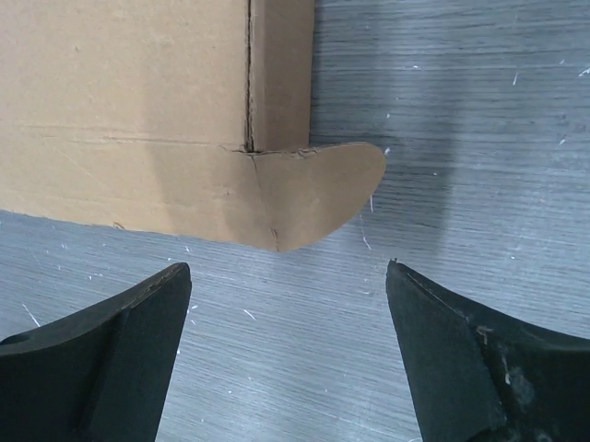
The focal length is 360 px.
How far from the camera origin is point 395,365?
21.2cm

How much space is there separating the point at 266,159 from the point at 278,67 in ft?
0.127

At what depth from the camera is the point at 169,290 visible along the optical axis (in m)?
0.125

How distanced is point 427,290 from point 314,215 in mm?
59

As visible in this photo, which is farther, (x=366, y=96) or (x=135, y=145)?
(x=366, y=96)

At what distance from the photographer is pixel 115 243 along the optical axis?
270 mm

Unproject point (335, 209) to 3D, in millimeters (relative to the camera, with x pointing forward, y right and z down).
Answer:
(153, 19, -7)

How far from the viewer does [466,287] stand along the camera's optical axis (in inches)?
7.36

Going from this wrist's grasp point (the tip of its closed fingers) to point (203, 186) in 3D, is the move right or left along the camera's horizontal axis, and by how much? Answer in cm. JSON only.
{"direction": "left", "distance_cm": 3.4}

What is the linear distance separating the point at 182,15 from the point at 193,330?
203 millimetres

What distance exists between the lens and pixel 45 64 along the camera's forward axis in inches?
6.48

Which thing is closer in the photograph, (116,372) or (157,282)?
(116,372)

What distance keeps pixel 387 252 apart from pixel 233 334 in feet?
0.402

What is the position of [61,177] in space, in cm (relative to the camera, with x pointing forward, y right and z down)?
(18.2, -11.6, -2.4)

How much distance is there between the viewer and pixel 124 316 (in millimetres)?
93

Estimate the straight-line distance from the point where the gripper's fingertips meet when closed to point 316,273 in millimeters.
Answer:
70

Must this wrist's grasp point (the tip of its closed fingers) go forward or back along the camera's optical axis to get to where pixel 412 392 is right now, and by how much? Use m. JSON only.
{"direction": "back", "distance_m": 0.030}

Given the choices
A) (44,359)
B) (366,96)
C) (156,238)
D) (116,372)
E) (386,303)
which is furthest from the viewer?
(156,238)

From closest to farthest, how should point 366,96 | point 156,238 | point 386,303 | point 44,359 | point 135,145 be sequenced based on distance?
point 44,359, point 135,145, point 366,96, point 386,303, point 156,238

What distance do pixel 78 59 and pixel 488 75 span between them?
0.596ft

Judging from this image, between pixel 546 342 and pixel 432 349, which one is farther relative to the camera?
pixel 432 349

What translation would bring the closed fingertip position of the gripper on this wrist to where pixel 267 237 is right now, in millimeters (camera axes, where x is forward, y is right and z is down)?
(9, -8, -13)

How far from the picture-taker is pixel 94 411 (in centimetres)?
7.9

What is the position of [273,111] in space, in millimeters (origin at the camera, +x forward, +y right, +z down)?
(145, -7, -45)

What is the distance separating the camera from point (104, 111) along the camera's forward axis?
0.156m

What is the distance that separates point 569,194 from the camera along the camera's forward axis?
16.1cm
